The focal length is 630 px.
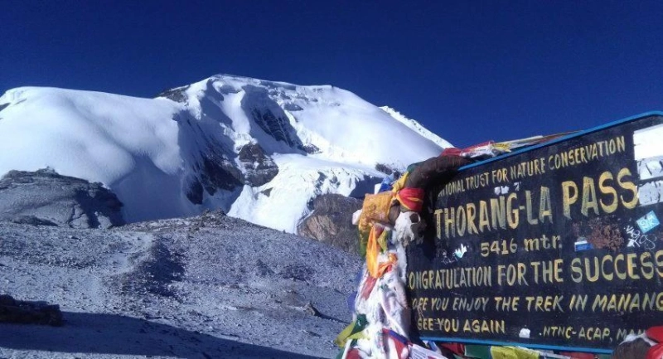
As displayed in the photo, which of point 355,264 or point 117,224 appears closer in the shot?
point 355,264

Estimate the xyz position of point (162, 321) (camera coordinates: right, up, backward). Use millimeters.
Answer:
(-2705, -2273, -10148)

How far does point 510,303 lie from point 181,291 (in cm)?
1129

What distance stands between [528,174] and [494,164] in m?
0.23

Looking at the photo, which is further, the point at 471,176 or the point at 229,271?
the point at 229,271

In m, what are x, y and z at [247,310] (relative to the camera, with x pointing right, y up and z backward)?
(-1.64, -2.56, -12.36)

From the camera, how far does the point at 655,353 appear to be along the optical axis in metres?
2.00

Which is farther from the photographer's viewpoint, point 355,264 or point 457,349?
point 355,264

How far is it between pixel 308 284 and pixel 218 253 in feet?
8.56

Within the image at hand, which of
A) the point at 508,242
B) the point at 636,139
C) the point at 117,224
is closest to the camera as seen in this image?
the point at 636,139

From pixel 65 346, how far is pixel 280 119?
196 feet

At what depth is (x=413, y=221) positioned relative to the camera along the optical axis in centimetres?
325

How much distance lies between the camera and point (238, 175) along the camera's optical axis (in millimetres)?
49344

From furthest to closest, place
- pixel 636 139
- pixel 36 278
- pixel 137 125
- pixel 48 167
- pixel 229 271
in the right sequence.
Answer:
pixel 137 125 > pixel 48 167 > pixel 229 271 > pixel 36 278 > pixel 636 139

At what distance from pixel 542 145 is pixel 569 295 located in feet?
2.11

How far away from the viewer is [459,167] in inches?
126

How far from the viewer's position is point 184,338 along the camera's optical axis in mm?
8930

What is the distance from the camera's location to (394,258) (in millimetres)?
3453

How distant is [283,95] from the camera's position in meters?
72.9

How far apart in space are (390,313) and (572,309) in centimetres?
108

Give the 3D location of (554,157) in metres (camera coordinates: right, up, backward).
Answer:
(0.94, 0.09, -2.66)

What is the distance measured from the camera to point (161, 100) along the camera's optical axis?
54.1m

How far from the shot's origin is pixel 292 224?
3700 cm
